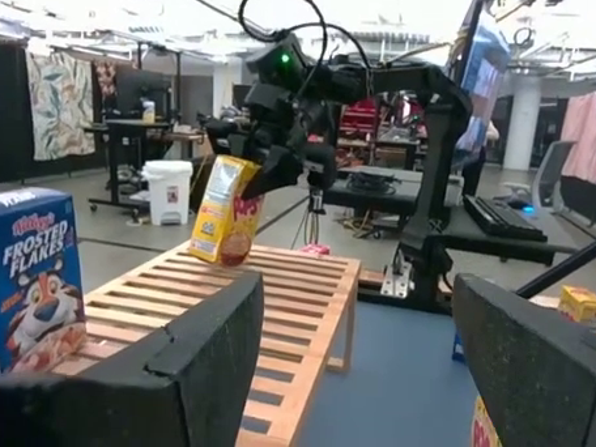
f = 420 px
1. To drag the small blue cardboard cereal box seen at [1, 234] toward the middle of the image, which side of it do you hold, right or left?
right
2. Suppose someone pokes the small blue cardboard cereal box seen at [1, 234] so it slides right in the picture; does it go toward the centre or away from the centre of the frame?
toward the centre
